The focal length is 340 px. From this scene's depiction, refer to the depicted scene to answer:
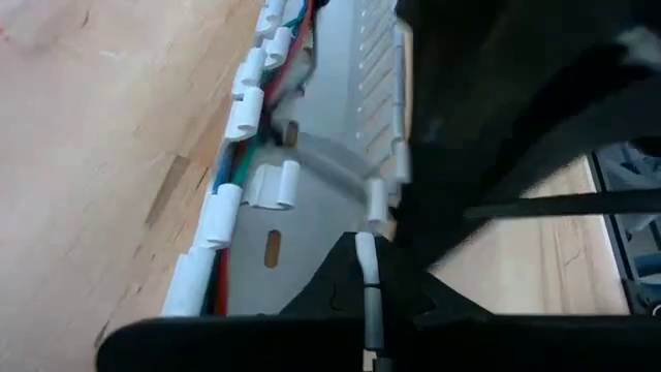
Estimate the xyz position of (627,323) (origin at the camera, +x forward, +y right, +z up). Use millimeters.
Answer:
(35, 31, -14)

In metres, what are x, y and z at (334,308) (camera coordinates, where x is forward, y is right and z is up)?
(0.060, 0.000, -0.021)

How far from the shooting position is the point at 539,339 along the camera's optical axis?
0.117ft

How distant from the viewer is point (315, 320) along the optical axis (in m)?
0.035

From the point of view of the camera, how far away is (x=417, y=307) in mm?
61

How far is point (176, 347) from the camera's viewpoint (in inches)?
1.39

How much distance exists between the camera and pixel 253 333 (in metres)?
0.035

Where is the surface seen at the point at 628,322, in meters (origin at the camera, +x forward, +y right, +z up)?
(0.035, 0.031, -0.014)

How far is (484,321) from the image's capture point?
0.121 ft

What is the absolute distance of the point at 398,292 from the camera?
67 mm

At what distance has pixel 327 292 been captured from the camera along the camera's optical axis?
0.065m

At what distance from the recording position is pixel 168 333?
0.035 metres
